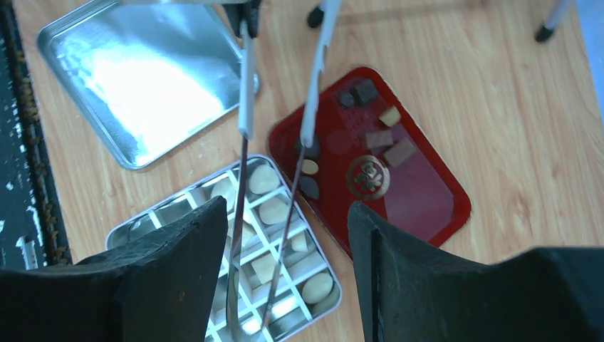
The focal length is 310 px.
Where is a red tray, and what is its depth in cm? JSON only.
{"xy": [424, 206], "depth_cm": 38.9}
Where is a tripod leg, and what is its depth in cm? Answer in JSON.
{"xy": [544, 33], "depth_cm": 40.1}
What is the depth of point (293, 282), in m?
0.314
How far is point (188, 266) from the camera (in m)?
0.100
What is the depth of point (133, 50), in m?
0.351
